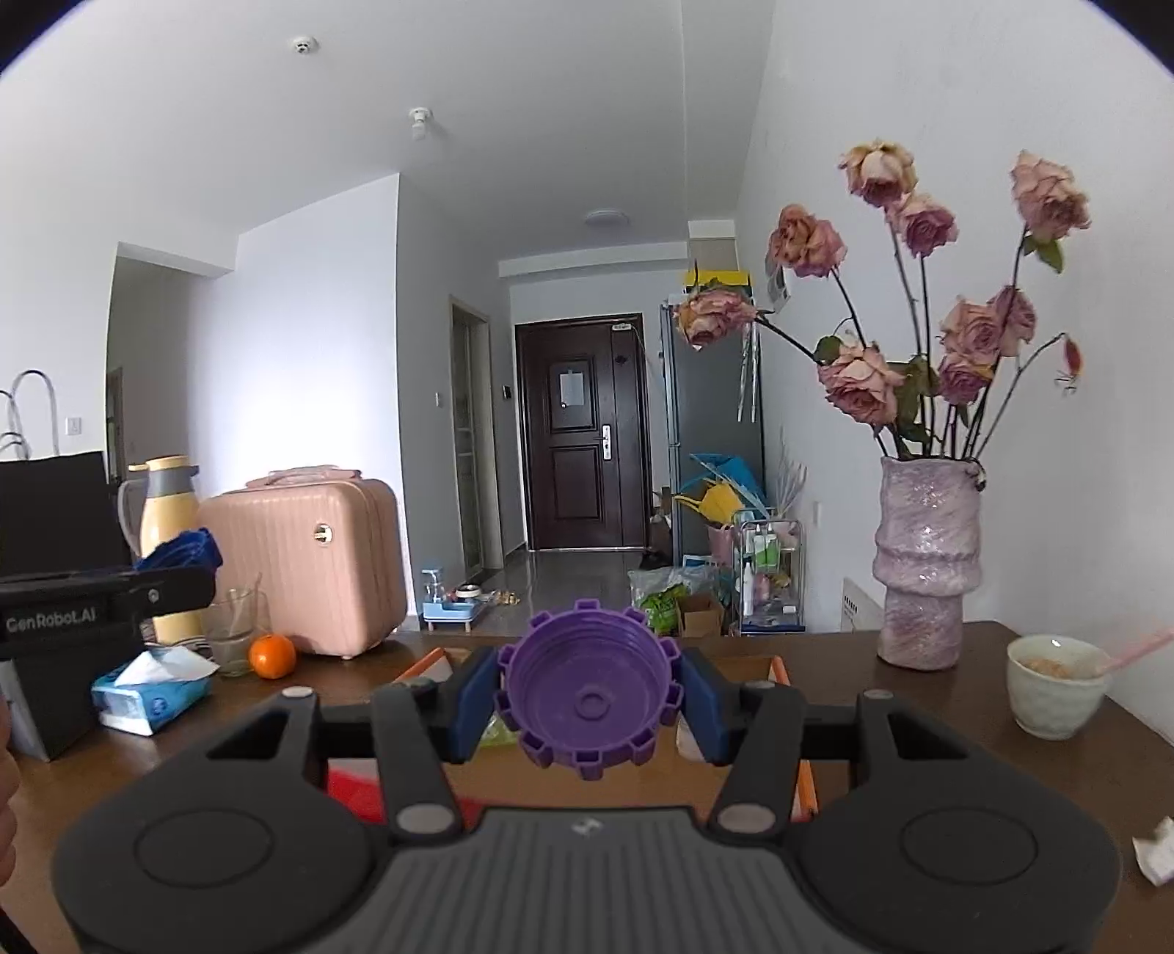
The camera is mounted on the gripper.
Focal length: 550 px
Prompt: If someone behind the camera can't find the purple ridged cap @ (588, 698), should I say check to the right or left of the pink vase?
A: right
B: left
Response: B

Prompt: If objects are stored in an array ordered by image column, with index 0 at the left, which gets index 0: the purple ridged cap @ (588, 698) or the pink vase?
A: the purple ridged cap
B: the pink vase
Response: A

